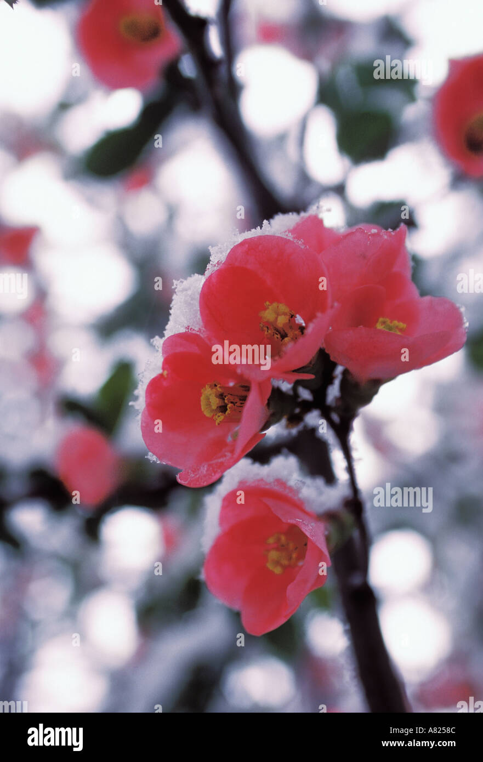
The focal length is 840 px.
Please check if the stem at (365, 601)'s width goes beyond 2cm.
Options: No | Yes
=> No
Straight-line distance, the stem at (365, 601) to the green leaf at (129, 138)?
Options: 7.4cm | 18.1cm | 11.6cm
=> 18.1cm
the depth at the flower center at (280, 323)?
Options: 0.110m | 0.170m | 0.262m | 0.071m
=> 0.170m
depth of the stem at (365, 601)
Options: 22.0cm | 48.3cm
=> 22.0cm
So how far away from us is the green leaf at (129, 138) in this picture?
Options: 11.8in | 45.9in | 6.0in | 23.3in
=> 11.8in
